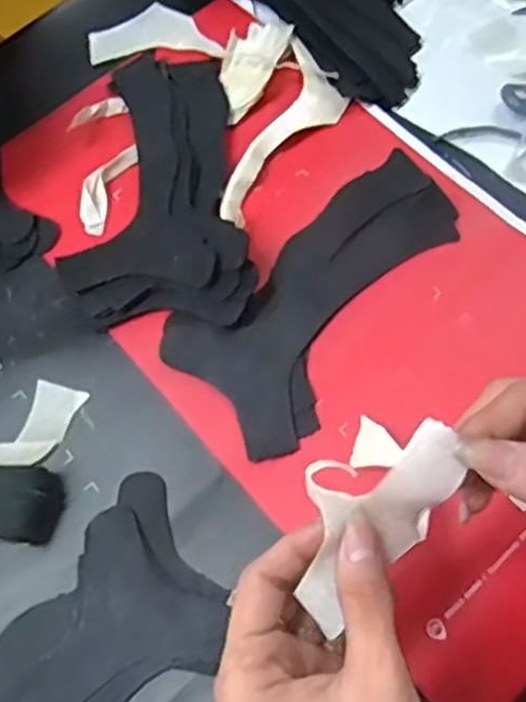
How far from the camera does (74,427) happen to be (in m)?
0.438

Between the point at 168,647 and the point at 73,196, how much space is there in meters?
0.278

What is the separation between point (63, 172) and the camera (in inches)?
19.80

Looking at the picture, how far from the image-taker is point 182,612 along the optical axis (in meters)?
0.392

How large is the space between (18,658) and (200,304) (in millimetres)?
205

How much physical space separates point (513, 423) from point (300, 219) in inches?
9.04

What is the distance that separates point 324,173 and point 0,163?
0.701ft

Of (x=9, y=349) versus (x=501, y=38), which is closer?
(x=9, y=349)

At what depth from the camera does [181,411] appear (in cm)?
43.4

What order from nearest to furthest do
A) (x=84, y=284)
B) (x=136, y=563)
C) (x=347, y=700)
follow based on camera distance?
(x=347, y=700), (x=136, y=563), (x=84, y=284)

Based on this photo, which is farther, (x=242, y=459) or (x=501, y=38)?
(x=501, y=38)

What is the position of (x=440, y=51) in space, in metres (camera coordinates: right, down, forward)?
(0.122, -0.206, 0.507)

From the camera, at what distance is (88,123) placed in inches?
20.28

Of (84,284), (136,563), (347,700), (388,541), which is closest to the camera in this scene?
(347,700)

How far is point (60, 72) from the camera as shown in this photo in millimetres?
526

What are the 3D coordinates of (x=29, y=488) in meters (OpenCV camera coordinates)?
(-0.120, 0.070, 0.404)

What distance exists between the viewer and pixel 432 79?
50.4 centimetres

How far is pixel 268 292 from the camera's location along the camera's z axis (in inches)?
17.82

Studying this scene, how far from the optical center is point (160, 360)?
443 millimetres

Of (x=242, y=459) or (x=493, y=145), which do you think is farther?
(x=493, y=145)

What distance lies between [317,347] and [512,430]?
17.3 centimetres

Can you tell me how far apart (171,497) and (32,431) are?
85 millimetres

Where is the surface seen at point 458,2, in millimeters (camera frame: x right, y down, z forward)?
(140, -250, 524)
